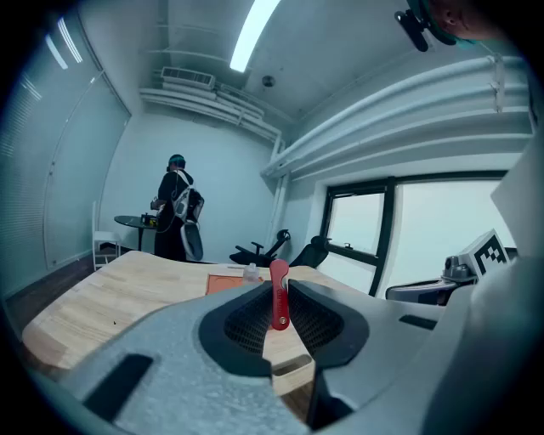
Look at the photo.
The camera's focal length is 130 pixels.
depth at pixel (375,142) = 37.0 inches
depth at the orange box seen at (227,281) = 18.5 inches
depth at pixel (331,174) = 60.8 inches
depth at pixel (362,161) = 46.4 inches
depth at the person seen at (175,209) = 44.4 inches
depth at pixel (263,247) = 88.9 inches
